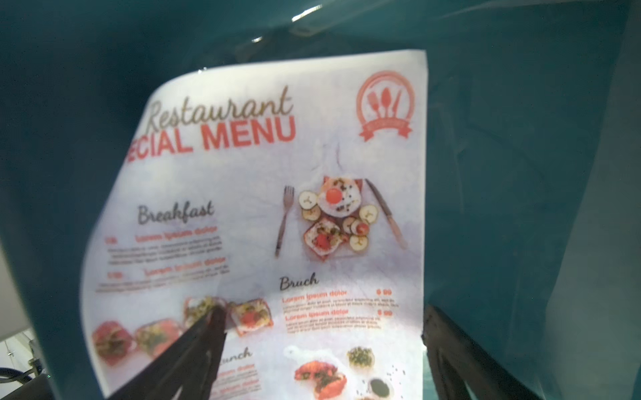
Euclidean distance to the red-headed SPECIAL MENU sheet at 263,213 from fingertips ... 2.0 inches
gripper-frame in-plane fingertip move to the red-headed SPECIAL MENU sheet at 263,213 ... 0.9 inches left; 1.6 inches up
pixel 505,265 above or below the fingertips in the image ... above
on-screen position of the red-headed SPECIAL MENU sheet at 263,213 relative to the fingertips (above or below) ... above
